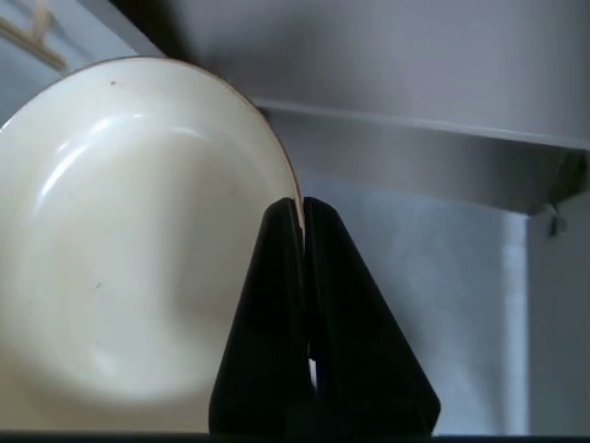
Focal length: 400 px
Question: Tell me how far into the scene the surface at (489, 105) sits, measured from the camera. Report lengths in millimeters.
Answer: 343 mm

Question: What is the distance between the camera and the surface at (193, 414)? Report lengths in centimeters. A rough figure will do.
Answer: 14 cm

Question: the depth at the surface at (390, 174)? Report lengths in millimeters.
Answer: 626 mm

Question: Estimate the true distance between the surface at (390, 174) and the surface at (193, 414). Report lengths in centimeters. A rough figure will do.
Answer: 54 cm

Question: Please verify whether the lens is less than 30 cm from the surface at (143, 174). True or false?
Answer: true

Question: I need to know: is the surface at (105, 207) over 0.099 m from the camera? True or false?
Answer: true

